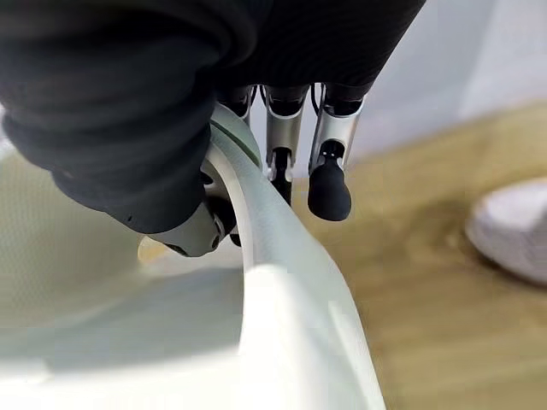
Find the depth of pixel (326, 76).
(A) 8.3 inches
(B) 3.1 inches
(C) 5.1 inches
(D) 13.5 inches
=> (B)
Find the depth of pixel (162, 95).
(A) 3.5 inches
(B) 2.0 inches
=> (B)
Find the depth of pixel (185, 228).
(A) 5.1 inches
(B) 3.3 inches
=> (B)
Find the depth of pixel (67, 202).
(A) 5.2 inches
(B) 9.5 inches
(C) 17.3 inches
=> (A)
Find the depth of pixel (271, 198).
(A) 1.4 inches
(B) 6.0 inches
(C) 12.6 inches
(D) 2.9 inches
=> (D)
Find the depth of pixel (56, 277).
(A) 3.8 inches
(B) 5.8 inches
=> (B)
